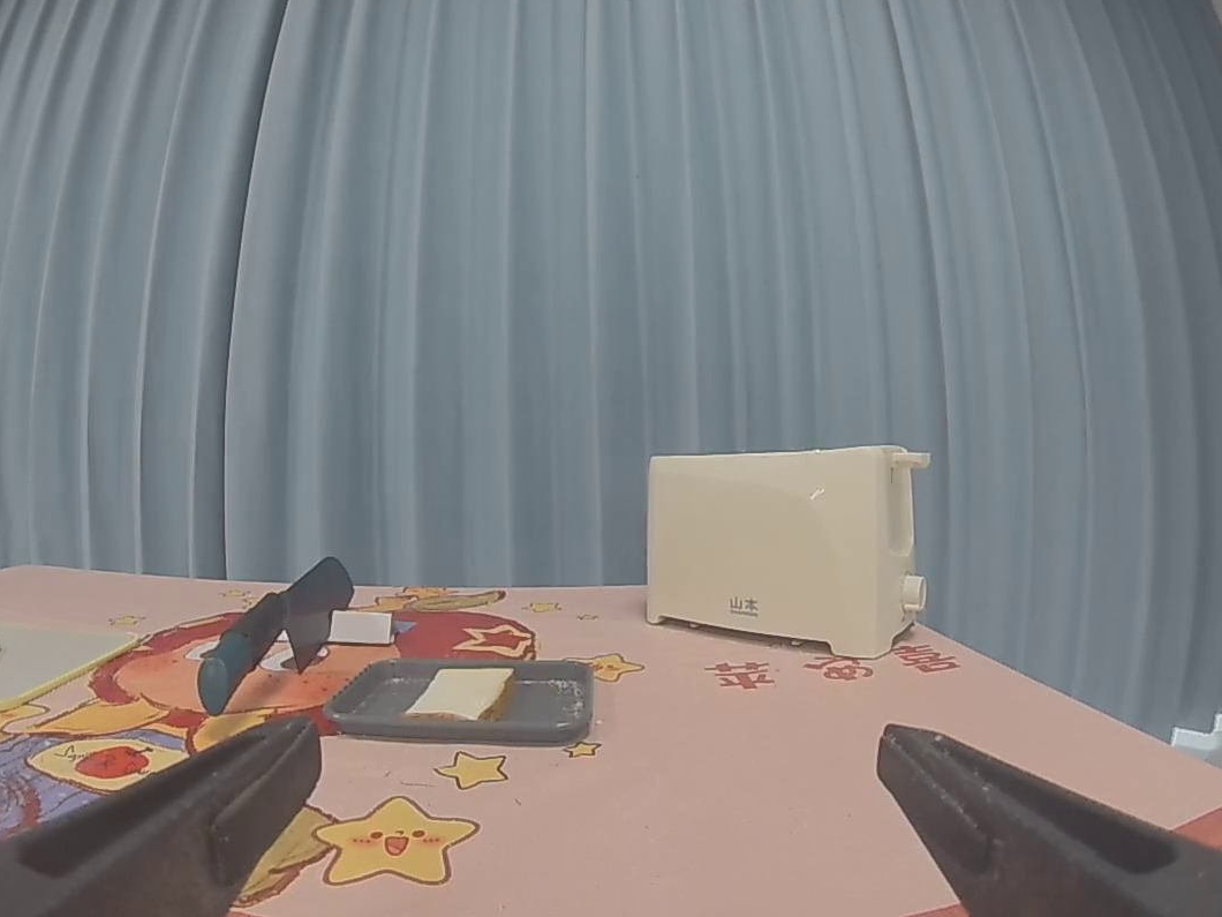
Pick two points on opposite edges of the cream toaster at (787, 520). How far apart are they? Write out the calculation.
Real span ~ 14.8 cm
Edges: (786, 638), (788, 452)
Span in the image = sqrt((788 - 786)**2 + (638 - 452)**2) = 186 px
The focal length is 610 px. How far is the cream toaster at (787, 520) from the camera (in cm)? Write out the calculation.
Depth = focal length * real span / span in the image = 610 * 14.8 / 186 = 48.5 cm
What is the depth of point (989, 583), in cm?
121.3
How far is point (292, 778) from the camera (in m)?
0.089
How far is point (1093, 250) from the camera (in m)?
1.238
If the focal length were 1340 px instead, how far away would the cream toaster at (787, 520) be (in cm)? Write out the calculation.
Depth = focal length * real span / span in the image = 1340 * 14.8 / 186 = 106.6 cm
